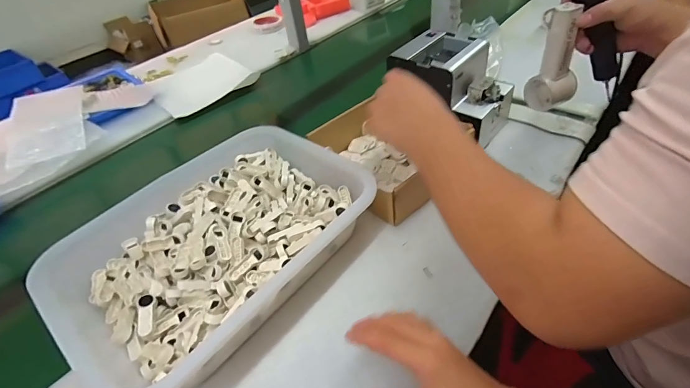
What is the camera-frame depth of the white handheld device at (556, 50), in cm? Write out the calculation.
Edge pixels: (574, 3), (544, 111)
True span across the line of sight ≈ 17.0 cm
Span in pixels = √((574 − 544)² + (111 − 3)²) = 112 px
Focal length ≈ 360 px
Depth = focal length × true span / span in pixels = 360 × 17.0 / 112 = 54.6 cm
